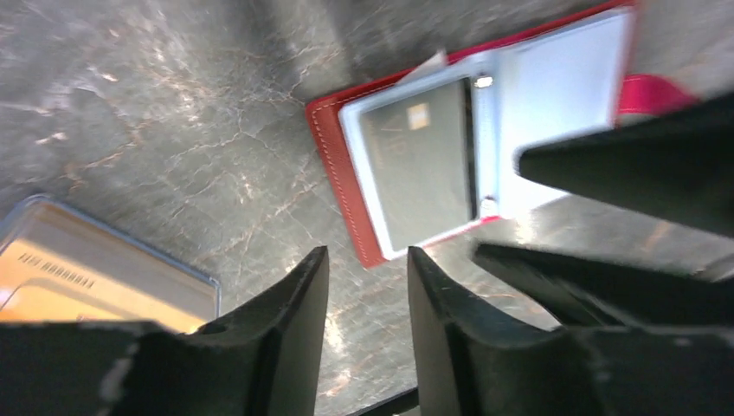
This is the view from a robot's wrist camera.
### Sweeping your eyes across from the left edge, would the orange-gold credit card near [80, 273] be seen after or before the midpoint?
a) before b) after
a) before

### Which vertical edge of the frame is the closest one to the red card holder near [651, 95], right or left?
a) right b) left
a) right

